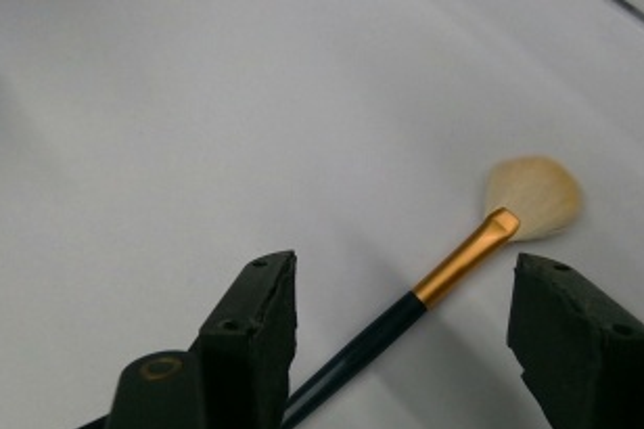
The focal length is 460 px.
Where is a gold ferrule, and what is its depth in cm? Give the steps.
Pixel: (498, 224)
Edge pixels: (421, 301), (512, 214)
Size in pixels = √((512 - 421)² + (301 - 214)²) = 126 px
True size ≈ 3.4 cm
Depth = focal length × true size / size in pixels = 460 × 3.4 / 126 = 12.4 cm
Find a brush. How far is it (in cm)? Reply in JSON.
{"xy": [534, 193], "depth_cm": 12.4}
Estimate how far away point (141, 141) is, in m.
0.163
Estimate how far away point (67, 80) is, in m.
0.177
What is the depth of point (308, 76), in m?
0.157
